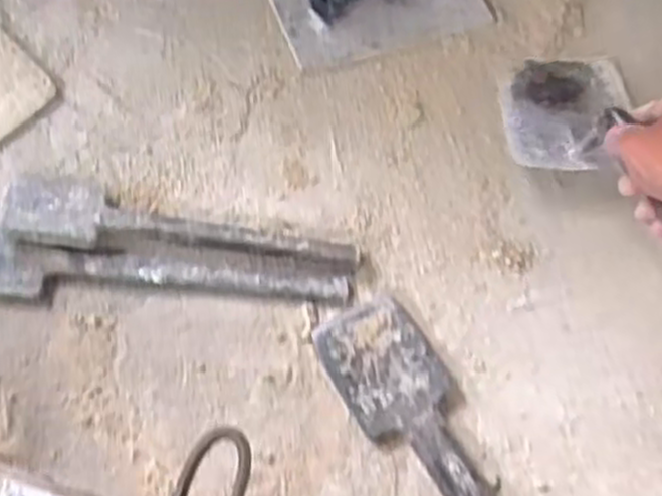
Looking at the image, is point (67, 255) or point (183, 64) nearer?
point (67, 255)

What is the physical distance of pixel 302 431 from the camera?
1.885ft

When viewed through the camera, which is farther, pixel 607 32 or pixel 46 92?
pixel 607 32

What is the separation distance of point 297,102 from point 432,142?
0.385 ft

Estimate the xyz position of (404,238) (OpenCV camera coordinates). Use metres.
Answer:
(0.055, -0.008, 0.645)

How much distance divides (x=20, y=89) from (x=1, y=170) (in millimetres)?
74

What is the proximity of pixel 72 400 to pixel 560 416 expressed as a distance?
35.8 cm

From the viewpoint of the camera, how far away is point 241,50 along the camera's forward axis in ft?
2.226

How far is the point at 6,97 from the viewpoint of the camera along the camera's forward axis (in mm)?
625

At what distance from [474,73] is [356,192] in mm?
155

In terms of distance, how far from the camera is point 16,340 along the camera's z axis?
559 mm

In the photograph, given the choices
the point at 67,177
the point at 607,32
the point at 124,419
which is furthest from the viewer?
the point at 607,32

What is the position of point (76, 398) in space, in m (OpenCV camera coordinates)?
(-0.187, 0.110, 0.554)

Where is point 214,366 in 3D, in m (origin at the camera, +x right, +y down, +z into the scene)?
(-0.088, 0.089, 0.580)

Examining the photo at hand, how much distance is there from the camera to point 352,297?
614mm

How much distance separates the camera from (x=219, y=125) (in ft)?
2.137

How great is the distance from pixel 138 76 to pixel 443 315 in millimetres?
320

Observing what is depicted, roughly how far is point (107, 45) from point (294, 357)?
31.6 cm

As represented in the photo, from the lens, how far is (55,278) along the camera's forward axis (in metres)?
0.575

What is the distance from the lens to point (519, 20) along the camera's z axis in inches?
28.54

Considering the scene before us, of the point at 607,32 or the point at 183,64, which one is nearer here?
the point at 183,64

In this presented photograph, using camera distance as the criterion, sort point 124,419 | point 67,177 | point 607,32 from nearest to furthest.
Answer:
point 124,419 → point 67,177 → point 607,32

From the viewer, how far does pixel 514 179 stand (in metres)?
0.675
